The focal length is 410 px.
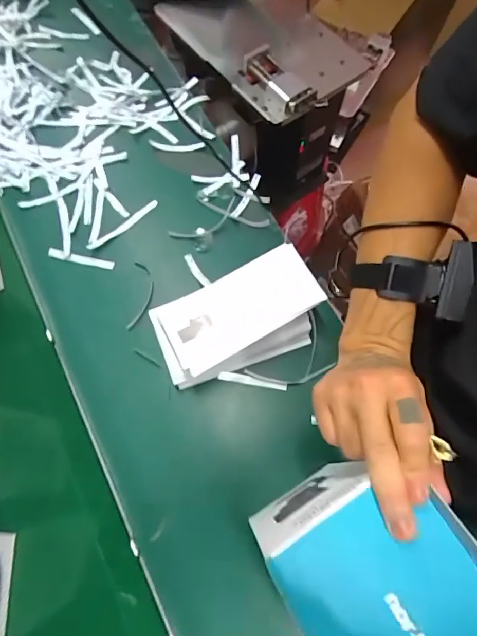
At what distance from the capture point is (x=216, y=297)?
0.487 metres

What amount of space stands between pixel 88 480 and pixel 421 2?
6.024 feet

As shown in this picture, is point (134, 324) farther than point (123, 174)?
No

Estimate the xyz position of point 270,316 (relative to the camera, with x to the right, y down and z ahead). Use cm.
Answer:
(3.8, -0.2, 47.7)

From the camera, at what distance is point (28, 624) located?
1.530 ft

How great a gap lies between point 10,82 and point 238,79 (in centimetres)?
36.5

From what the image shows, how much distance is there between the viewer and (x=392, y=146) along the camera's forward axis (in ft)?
1.096

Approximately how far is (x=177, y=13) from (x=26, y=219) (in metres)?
0.461

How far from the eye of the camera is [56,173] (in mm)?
613

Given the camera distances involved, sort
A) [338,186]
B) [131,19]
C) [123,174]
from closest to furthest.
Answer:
[123,174]
[131,19]
[338,186]

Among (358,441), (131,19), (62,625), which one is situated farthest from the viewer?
(131,19)

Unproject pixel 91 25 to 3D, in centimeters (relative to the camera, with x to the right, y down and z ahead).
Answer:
(-26.1, -51.8, 72.1)

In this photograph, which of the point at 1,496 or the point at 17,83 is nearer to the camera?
the point at 1,496

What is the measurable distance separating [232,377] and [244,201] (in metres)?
0.270

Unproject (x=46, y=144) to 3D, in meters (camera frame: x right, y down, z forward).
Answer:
(-0.302, -0.274, 0.641)

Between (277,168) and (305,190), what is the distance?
0.344 feet

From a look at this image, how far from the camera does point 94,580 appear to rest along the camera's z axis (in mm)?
526

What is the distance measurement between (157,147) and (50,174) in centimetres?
16.6

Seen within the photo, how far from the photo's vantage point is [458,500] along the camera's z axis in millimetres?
381

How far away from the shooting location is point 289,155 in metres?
0.839

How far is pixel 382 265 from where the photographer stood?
33.4cm

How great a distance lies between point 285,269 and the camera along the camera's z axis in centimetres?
49.8
